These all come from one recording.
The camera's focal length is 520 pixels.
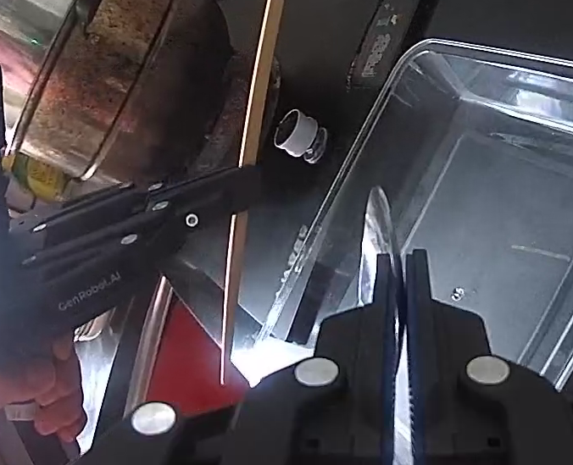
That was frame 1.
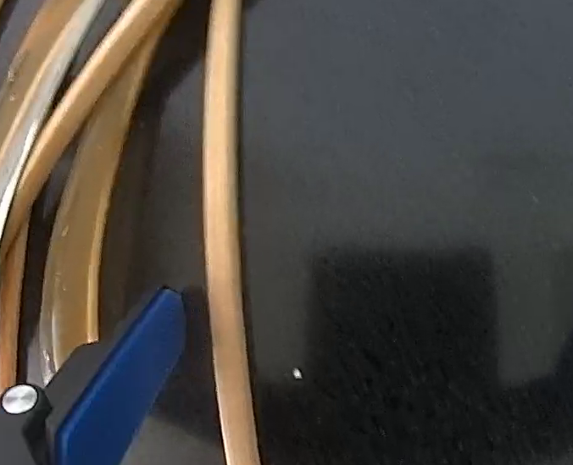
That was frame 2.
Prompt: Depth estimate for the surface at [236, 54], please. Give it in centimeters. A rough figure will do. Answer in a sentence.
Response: I'd say 14 centimeters.

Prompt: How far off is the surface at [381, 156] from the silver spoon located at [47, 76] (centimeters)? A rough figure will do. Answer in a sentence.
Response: They're about 10 centimeters apart.

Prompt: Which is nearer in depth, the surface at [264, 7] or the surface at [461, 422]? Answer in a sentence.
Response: The closer one is the surface at [461, 422].

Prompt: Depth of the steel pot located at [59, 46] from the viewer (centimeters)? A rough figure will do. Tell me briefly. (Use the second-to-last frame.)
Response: Roughly 41 centimeters from the viewpoint.

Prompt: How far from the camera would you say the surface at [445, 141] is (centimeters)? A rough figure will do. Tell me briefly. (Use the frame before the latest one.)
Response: 30 centimeters or so.

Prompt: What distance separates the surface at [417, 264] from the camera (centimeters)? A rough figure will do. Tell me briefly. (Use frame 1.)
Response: 11 centimeters from the camera.

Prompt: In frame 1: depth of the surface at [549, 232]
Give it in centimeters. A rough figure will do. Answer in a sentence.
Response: The surface at [549, 232] sits about 23 centimeters away.

